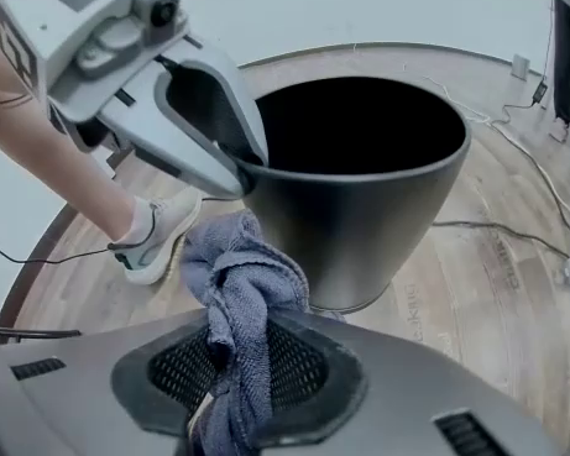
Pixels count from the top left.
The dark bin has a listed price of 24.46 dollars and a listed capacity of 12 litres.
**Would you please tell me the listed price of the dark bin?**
The listed price of the dark bin is 24.46 dollars.

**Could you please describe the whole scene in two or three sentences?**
A gripper in the foreground holds a twisted grey-blue cloth in front of a dark, open bin, while another gripper is at the bin's rim. The bin stands on a wood-look floor with several cables running across it. A person's bare lower leg and light-coloured shoe can be seen on the left.

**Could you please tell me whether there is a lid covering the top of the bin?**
No, the top of the bin is open.

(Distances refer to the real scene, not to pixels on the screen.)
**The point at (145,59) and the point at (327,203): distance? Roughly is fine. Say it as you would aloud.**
Five inches.

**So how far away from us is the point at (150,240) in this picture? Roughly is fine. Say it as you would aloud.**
Twelve inches.

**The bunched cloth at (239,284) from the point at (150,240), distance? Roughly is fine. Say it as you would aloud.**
Twelve inches.

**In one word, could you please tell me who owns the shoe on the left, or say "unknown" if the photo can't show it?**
Unknown

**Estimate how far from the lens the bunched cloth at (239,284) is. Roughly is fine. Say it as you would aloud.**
Three inches.

